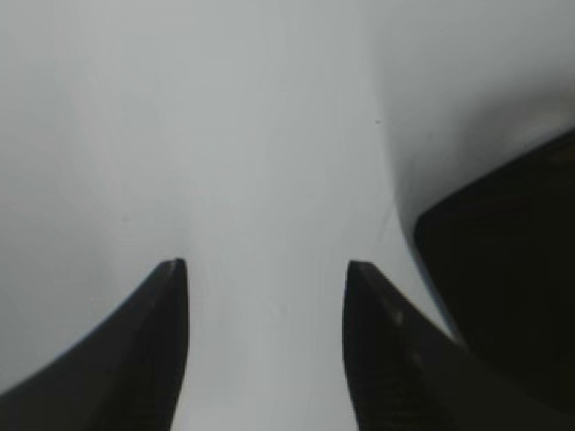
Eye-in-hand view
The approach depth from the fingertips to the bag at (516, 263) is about 10.8 centimetres.
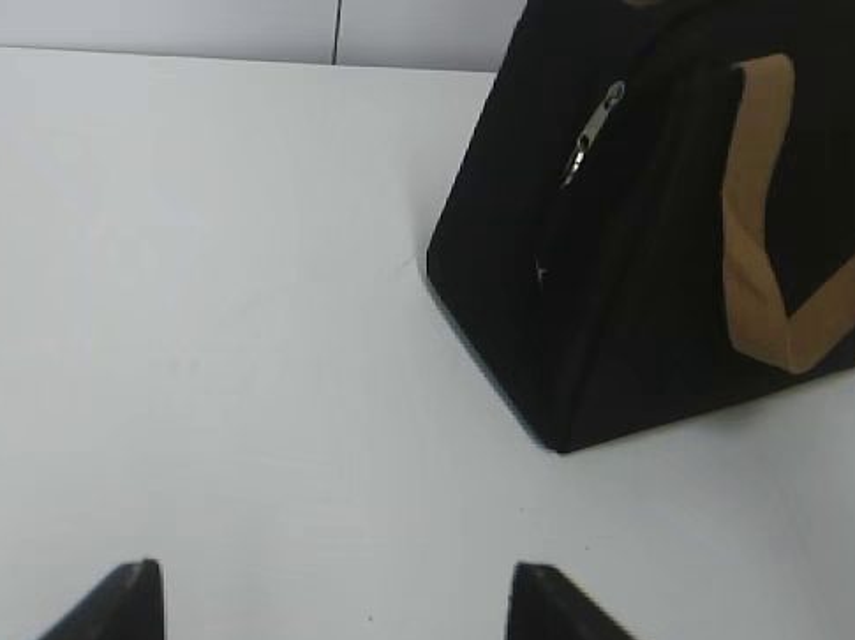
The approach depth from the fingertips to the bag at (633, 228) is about 25.5 centimetres.
